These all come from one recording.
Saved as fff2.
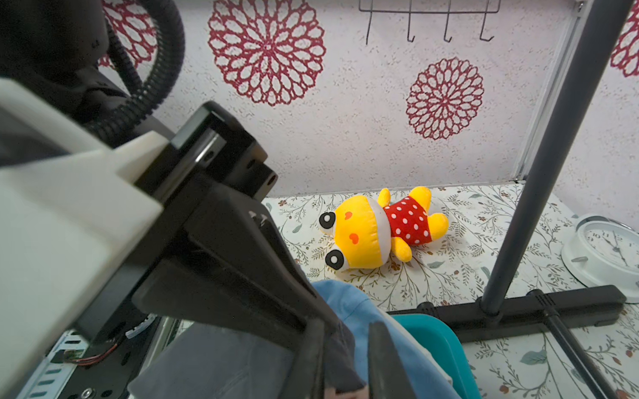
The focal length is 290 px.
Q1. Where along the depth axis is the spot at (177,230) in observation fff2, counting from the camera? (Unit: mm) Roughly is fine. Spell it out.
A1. one hundred seventeen millimetres

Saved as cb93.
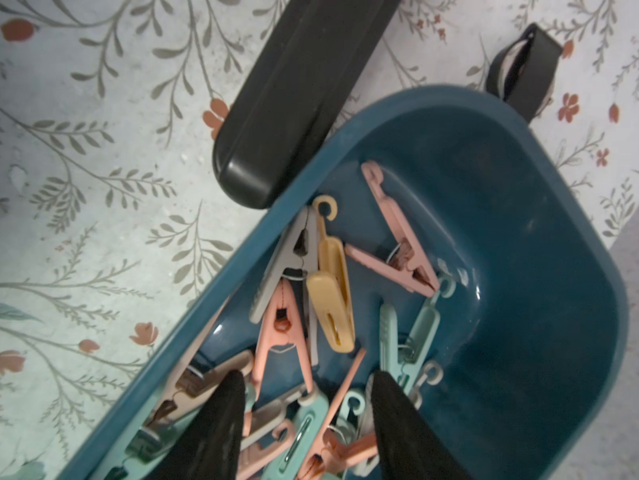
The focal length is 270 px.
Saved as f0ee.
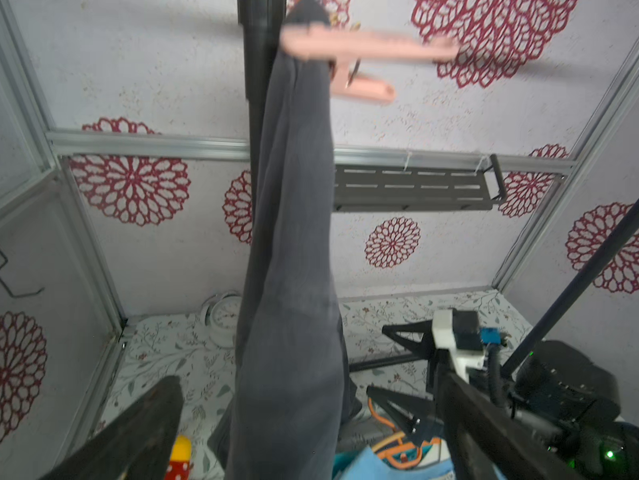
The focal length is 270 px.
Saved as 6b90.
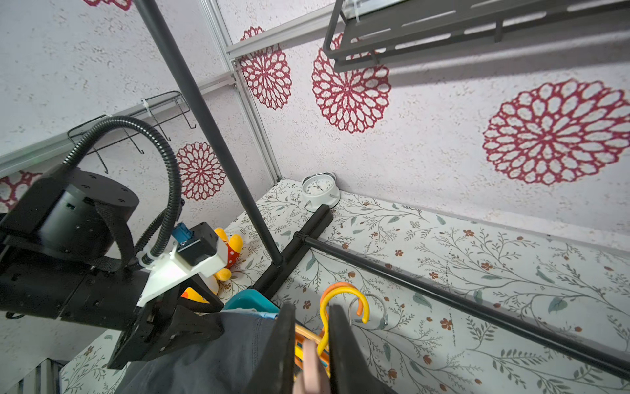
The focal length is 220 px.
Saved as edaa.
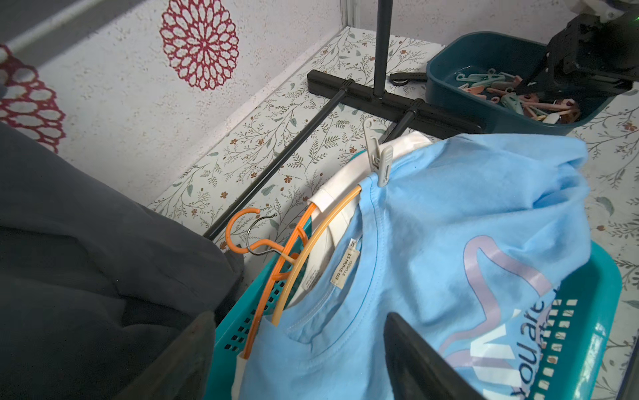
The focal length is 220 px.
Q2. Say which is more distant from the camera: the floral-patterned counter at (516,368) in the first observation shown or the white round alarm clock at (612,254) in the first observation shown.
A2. the white round alarm clock

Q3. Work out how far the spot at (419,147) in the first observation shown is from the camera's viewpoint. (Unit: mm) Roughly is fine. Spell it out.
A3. six hundred thirty-eight millimetres

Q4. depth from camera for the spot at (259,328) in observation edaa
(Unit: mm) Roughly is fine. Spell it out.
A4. two hundred eight millimetres

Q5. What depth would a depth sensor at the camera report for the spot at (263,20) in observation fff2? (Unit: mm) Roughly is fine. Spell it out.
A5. four hundred ninety-two millimetres

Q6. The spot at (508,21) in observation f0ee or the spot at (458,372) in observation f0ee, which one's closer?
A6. the spot at (458,372) in observation f0ee

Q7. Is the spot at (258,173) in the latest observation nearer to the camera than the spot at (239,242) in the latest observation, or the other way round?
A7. the spot at (239,242) in the latest observation

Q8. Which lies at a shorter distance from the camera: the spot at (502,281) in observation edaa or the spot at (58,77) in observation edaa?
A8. the spot at (502,281) in observation edaa

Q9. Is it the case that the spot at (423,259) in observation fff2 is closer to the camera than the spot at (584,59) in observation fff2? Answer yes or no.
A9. no

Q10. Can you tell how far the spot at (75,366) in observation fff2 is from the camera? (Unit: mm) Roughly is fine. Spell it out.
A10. three hundred eighty-nine millimetres

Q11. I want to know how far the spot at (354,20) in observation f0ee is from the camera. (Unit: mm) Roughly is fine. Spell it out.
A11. four hundred forty-two millimetres

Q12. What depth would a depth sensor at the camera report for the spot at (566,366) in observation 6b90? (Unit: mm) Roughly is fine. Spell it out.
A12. two hundred seventy-four millimetres

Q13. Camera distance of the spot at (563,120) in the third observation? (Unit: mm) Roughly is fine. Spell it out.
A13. six hundred forty-nine millimetres

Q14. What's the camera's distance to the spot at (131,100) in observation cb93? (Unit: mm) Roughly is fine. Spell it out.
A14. one hundred ten millimetres

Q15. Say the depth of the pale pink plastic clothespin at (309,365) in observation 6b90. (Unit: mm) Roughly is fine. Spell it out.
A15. sixty-three millimetres

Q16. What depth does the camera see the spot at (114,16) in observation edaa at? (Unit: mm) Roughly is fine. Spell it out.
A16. three hundred fifty-two millimetres

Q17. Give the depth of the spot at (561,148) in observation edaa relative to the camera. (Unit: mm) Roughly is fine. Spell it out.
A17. two hundred three millimetres

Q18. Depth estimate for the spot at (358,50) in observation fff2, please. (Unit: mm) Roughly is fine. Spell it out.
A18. five hundred seventeen millimetres

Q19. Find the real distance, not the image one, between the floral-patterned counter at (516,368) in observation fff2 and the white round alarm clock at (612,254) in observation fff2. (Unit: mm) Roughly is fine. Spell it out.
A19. two hundred forty millimetres

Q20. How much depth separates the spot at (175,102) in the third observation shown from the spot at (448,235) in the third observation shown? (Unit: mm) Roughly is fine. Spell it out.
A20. three hundred fifteen millimetres

